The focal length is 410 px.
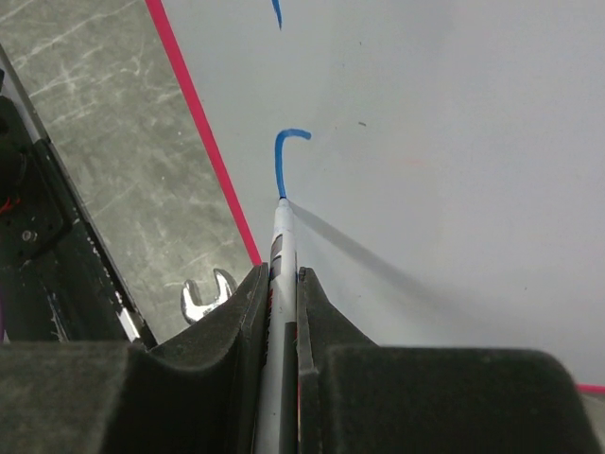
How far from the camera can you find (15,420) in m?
0.030

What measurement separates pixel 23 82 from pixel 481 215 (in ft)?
1.690

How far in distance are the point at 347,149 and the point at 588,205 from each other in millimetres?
101

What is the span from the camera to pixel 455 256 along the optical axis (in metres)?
0.194

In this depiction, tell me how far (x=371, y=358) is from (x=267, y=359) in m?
0.068

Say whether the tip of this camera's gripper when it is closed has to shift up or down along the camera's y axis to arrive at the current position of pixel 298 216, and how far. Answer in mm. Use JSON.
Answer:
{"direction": "up", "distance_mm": 23}

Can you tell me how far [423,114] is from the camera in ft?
0.497

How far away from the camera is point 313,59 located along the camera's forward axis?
0.144 meters

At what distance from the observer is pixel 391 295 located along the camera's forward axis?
0.218 m

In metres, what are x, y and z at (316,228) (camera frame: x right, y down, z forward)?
(0.006, 0.001, 0.195)

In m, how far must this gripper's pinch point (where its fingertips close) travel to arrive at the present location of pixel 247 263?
0.186

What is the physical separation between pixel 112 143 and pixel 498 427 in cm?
43.4

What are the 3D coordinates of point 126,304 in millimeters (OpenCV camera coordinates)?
(-153, 67, 355)

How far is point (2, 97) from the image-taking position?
1.488 ft

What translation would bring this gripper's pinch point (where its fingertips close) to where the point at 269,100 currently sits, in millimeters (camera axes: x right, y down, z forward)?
(-6, -67, 8)

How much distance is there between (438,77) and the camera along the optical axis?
0.142 m

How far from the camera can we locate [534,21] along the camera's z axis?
0.126 m

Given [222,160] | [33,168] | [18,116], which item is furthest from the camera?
[18,116]

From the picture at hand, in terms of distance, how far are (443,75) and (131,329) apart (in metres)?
0.315

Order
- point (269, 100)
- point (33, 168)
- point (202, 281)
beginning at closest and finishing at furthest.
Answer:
point (269, 100)
point (202, 281)
point (33, 168)

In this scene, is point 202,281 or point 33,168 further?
point 33,168

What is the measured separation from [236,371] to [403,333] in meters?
0.182

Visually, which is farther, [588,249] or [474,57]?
[588,249]

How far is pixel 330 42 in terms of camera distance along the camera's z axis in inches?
5.51

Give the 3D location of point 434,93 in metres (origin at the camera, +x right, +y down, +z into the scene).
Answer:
(0.047, -0.048, 0.146)

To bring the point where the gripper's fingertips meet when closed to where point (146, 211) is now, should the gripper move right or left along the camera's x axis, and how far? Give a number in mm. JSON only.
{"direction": "left", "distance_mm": 136}
